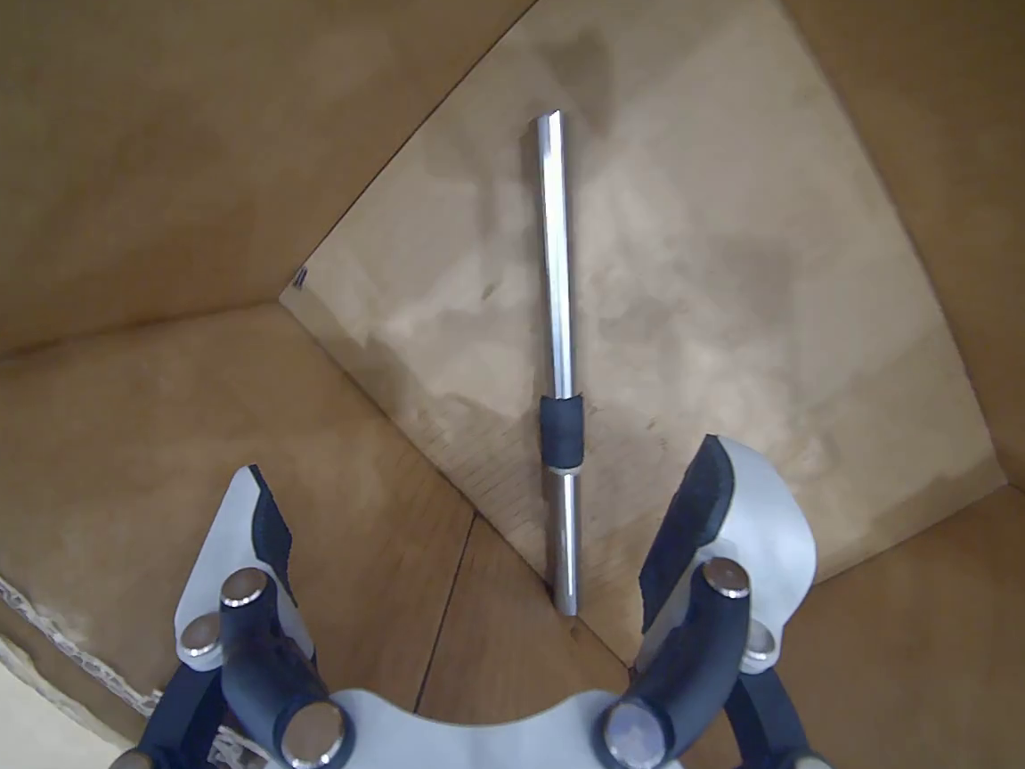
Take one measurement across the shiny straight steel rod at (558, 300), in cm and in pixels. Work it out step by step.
Physical span ≈ 24.1 cm
Opposite edges: (553, 112), (567, 615)
Apparent span = √((567 - 553)² + (615 - 112)²) = 503 px
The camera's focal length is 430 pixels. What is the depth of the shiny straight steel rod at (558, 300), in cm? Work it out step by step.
Depth = focal length × physical span / apparent span = 430 × 24.1 / 503 = 20.6 cm
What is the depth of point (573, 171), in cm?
16.7
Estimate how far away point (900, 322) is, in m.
0.17
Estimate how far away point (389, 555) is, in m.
0.18
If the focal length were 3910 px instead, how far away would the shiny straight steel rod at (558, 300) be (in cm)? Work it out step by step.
Depth = focal length × physical span / apparent span = 3910 × 24.1 / 503 = 187.3 cm
